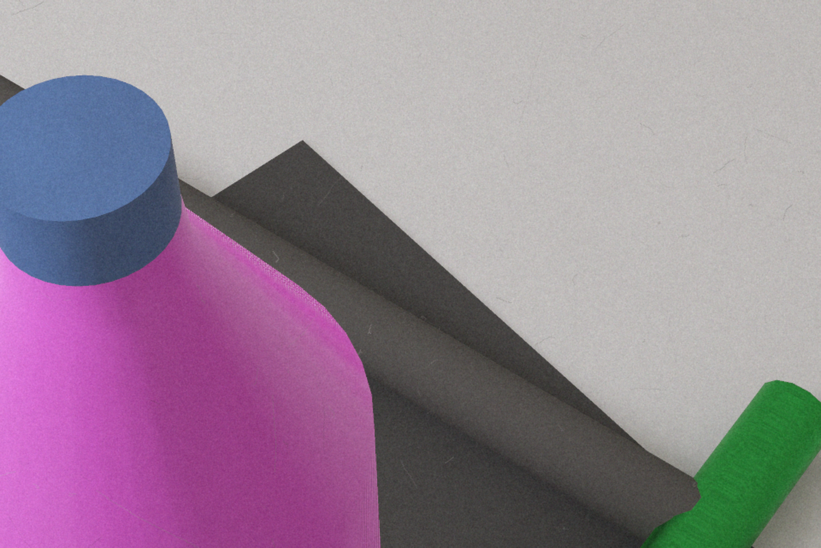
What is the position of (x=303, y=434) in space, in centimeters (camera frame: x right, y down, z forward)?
(-1.9, 2.8, 34.1)

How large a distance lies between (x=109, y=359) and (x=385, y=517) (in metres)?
0.315

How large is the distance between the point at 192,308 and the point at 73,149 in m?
0.035

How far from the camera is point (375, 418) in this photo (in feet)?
2.108

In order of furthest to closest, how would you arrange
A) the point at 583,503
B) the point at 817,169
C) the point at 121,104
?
the point at 817,169, the point at 583,503, the point at 121,104

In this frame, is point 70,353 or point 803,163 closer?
point 70,353

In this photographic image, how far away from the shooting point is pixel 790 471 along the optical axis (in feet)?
1.981

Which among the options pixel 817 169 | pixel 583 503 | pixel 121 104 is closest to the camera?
pixel 121 104

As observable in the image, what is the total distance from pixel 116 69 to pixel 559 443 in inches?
9.69

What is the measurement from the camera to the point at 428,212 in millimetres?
698

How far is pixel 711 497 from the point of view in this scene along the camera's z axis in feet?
1.940

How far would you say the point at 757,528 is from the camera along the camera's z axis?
23.43 inches

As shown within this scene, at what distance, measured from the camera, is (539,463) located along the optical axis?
610 mm

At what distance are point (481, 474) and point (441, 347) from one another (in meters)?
0.043

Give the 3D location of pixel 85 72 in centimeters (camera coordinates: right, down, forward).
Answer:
(-12.4, -7.6, 74.3)

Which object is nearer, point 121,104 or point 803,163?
point 121,104

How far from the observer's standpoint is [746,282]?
26.65 inches

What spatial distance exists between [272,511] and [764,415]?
30.5 centimetres

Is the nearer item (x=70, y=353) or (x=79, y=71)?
(x=70, y=353)

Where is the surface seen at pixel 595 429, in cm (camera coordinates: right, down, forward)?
(5.8, 4.8, 61.0)

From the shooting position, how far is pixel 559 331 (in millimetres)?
665

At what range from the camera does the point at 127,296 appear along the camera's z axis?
30.8 cm
